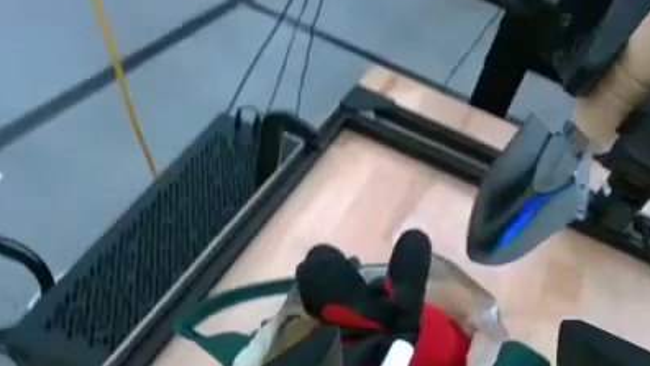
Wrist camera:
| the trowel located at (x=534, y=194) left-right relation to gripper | right |
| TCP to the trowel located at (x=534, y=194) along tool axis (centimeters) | 11.2 |
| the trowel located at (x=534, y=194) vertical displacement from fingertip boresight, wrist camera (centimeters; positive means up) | 0.3 |
